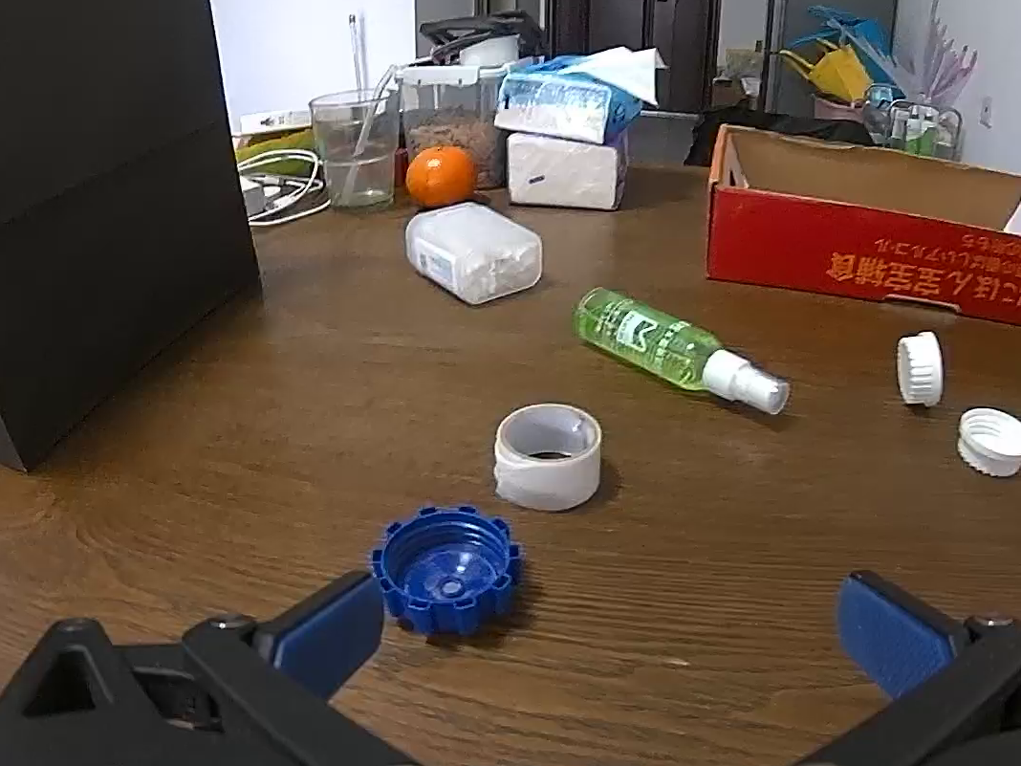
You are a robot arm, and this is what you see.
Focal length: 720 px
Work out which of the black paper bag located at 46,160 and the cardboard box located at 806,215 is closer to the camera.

The black paper bag is in front.

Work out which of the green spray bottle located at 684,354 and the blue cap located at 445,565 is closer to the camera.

The blue cap is in front.

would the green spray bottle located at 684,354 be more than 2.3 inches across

no

